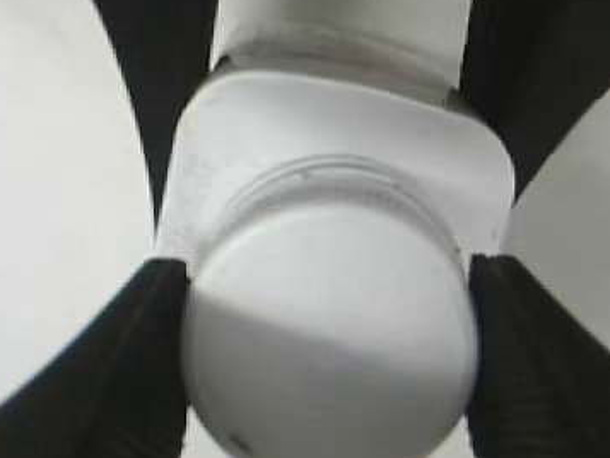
Of pixel [296, 216] and pixel [135, 158], the one with the larger depth is pixel [135, 158].
The estimated depth of pixel [24, 318] from the camera is 24.6 cm.
Of pixel [417, 221] and pixel [530, 108], the one nearer the lens is pixel [417, 221].
Pixel [221, 308] has a depth from the camera of 11.0 cm.
Judging by eye, pixel [520, 69] is 16.2 cm from the camera.
